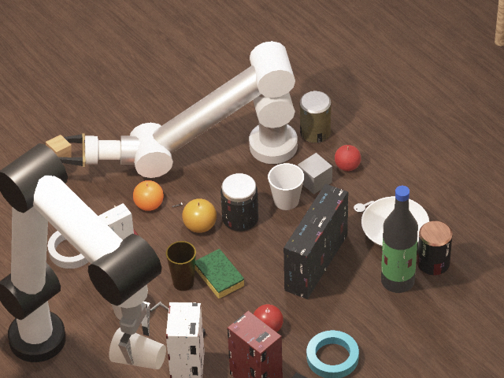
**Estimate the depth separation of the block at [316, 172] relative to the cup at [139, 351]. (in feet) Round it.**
2

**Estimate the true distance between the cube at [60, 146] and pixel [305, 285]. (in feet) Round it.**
2

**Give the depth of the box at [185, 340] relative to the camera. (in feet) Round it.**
13

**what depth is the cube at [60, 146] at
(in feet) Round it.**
14

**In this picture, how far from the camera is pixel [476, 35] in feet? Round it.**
15

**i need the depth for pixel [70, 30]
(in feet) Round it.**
15

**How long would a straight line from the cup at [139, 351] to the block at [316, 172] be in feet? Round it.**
3

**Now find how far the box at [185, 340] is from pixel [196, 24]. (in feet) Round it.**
4

